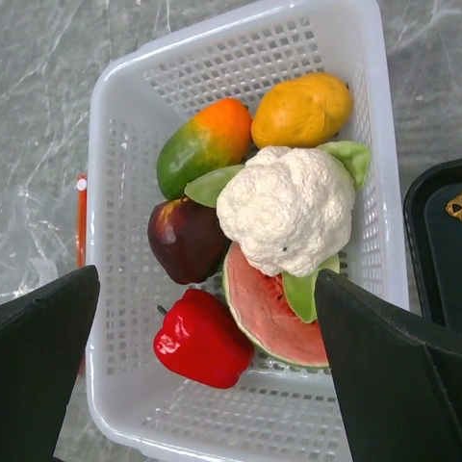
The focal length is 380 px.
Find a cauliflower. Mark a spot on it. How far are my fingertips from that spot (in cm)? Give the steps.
Where the fingertips would meet: at (203, 276), depth ≈ 14.9 cm
Cauliflower: at (285, 207), depth ≈ 28.2 cm
Ahead = object depth − fingertip depth = 28.2 − 14.9 = 13.3 cm
Right of the fingertips ≈ 5.6 cm
Down from the fingertips ≈ -3.5 cm
Distance = √(ahead² + right² + down²) = √(13.3² + 5.6² + (-3.5)²) = 14.8 cm
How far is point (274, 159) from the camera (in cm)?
30.3
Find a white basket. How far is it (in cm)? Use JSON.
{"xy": [281, 413], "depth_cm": 31.5}
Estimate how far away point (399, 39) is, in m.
0.34
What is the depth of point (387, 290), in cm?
23.6
